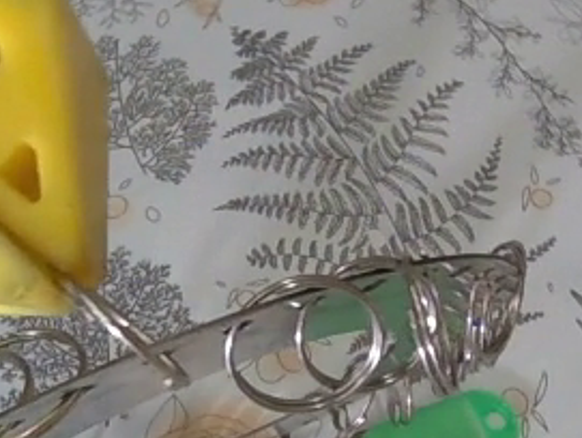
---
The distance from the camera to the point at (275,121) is 30.2cm.
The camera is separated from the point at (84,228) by 9.9cm.
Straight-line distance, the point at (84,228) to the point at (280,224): 18.1cm.
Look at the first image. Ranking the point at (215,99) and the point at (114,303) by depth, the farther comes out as the point at (215,99).
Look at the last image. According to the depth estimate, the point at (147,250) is 27.6cm from the camera.
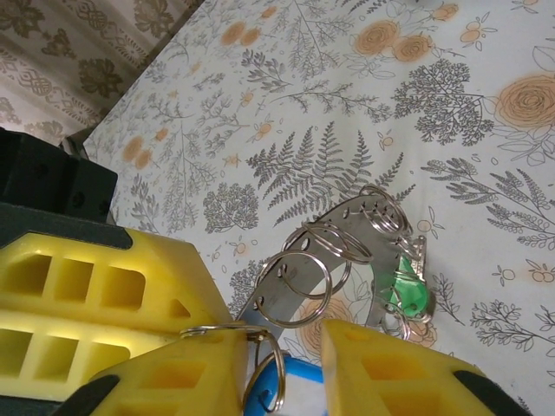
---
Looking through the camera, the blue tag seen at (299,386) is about 21.2cm away.
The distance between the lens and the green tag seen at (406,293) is 19.0cm.
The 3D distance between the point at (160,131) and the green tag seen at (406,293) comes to 36.2cm.
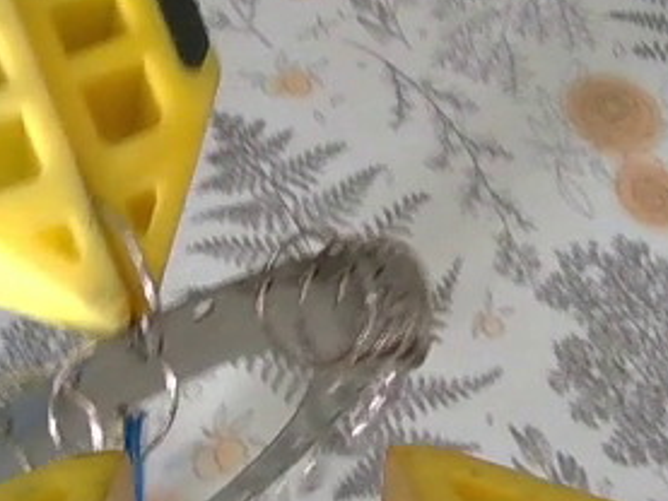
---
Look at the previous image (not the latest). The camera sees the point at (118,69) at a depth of 59.1cm.
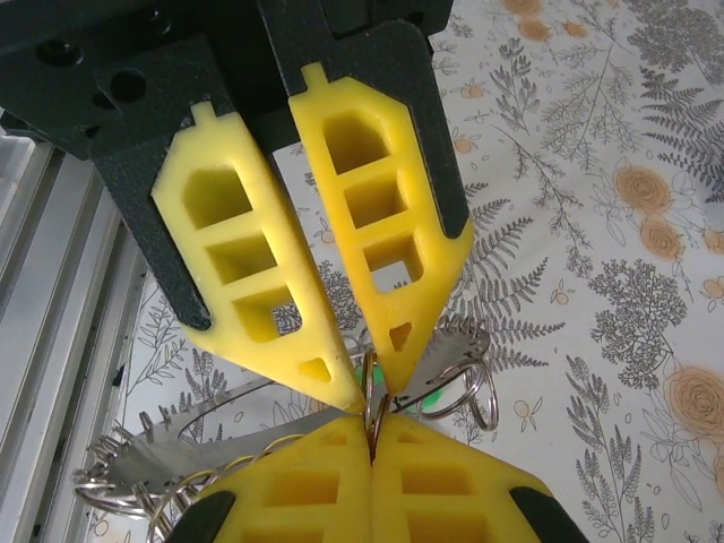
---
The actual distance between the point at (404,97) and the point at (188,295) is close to 5.3cm.
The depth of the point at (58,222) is 25.7cm.
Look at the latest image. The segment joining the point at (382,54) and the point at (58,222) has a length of 25.7cm.
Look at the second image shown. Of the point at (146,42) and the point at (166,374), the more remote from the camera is the point at (146,42).
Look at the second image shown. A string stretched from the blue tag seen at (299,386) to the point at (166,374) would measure 16.6cm.
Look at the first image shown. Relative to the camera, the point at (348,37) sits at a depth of 32.3cm.
